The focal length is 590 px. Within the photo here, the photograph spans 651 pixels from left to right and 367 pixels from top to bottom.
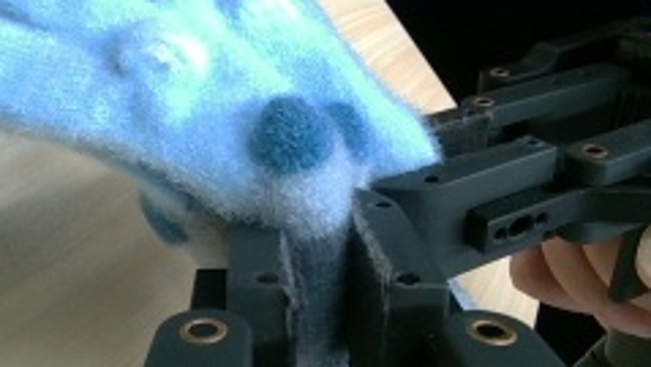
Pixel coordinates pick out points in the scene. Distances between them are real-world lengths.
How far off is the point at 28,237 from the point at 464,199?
119 millimetres

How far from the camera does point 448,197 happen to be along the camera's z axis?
101mm

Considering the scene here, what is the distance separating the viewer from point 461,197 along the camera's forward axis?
0.10 m

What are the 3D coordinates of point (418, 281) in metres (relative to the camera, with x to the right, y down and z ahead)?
(0.011, 0.012, 0.075)

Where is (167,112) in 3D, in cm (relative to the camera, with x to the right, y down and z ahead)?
(-2.4, -1.1, 8.8)

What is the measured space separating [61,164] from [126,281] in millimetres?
42

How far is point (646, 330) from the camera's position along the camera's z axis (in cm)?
18.9

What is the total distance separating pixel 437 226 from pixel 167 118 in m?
0.05

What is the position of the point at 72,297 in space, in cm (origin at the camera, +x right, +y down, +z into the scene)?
(-7.1, 3.2, 15.8)

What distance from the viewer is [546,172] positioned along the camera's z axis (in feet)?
0.38

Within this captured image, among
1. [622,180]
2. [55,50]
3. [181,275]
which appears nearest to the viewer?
[55,50]

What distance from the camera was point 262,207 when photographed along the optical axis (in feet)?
0.30

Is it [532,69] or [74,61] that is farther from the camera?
[532,69]

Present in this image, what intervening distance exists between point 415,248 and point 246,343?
0.03m

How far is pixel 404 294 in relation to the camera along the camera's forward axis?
0.240 ft

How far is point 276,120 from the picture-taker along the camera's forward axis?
0.09 metres

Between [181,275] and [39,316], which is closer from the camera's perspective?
[39,316]

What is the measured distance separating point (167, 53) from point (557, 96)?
111 millimetres

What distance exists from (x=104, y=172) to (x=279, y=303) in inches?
5.08

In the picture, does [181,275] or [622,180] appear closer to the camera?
[622,180]

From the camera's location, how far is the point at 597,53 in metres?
0.18

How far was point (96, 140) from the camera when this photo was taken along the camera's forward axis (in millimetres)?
84

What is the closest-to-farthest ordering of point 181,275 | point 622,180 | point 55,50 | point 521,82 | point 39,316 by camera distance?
point 55,50 < point 622,180 < point 39,316 < point 521,82 < point 181,275
